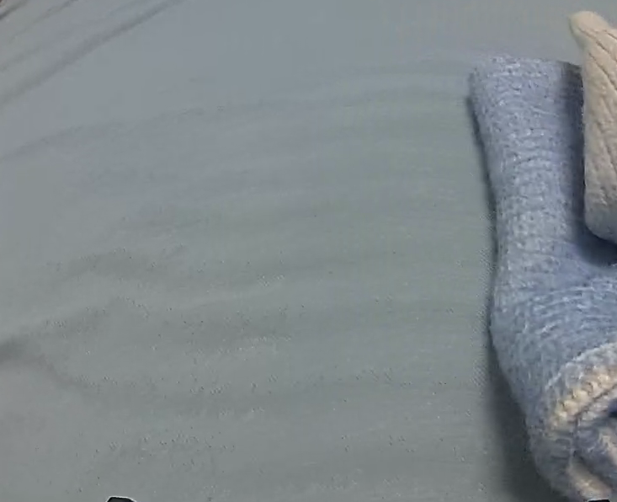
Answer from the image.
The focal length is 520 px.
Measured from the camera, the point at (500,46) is 326 mm away.
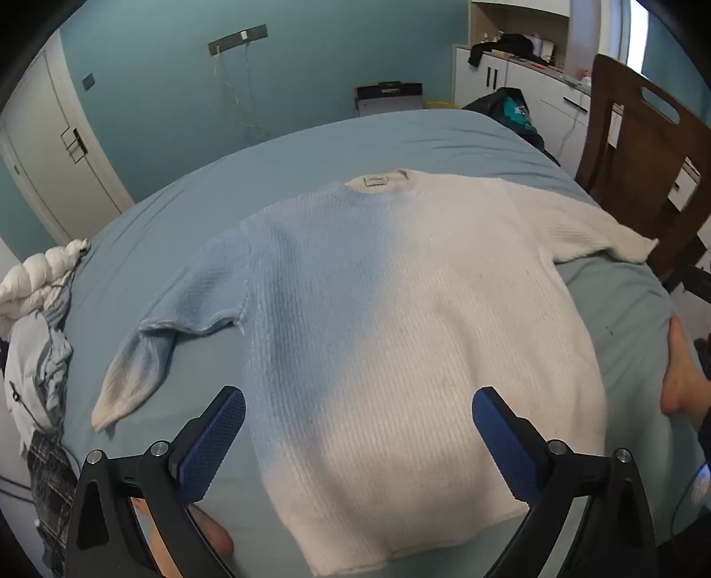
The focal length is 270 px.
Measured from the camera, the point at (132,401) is 342 mm away.
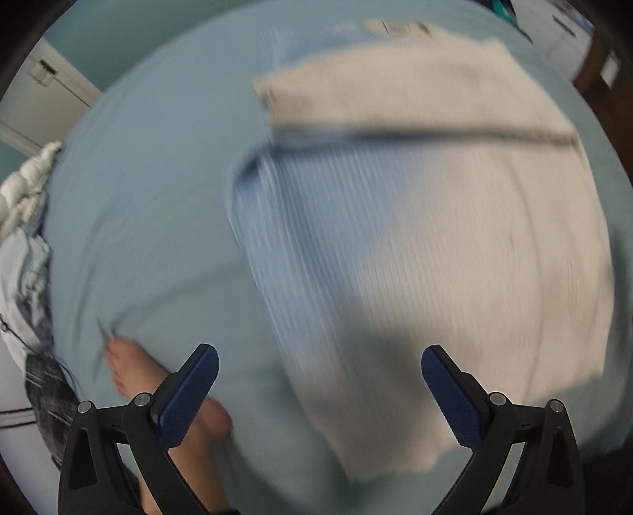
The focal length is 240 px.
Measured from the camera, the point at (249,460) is 235 mm away.
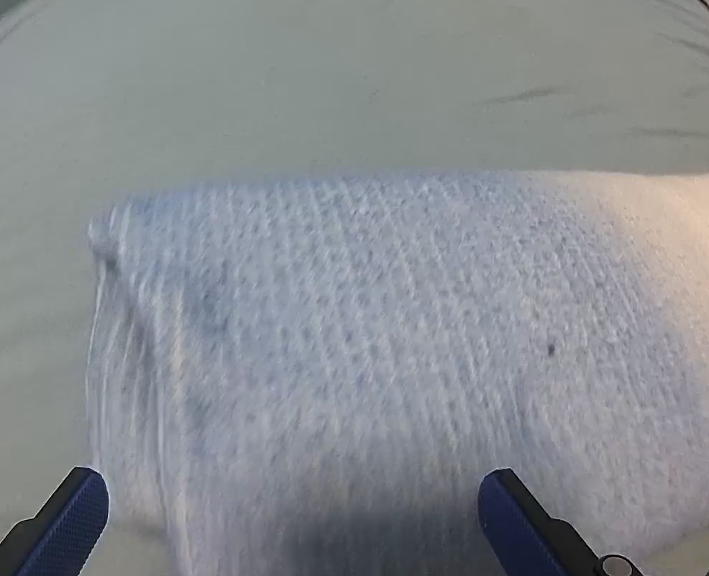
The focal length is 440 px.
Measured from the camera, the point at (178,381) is 176 mm away.
